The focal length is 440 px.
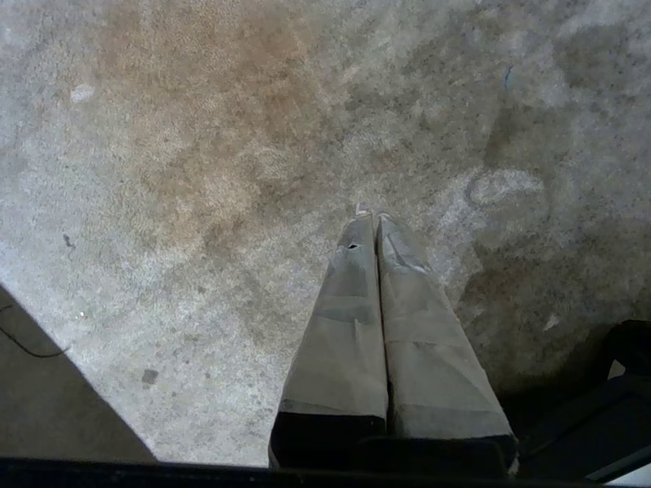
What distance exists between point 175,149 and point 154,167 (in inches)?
1.28

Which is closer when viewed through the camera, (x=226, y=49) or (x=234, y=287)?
(x=226, y=49)

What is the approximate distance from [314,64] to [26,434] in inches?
23.39

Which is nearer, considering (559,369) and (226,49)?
(226,49)

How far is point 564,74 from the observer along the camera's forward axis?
1.483 feet

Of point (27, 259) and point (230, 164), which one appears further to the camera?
point (27, 259)

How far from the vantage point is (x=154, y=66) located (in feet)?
1.55

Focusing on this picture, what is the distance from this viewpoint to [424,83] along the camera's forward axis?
1.513 ft

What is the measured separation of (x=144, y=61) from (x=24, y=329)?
361 mm

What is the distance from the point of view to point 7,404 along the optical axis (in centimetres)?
57.0

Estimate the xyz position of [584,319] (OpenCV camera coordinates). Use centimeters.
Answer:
(30.1, 8.8, 50.4)

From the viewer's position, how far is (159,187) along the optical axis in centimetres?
49.9

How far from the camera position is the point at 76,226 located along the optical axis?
516mm

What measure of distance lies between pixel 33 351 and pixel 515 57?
66.0cm

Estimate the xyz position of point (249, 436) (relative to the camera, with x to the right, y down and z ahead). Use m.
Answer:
(-0.098, 0.246, 0.558)

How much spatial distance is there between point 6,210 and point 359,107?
16.77 inches

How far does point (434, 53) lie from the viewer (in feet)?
1.49

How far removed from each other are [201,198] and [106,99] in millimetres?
147

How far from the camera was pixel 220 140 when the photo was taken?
1.589ft

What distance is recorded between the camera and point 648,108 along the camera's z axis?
1.489 ft

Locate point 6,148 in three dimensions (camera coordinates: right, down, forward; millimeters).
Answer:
(-363, -108, 503)
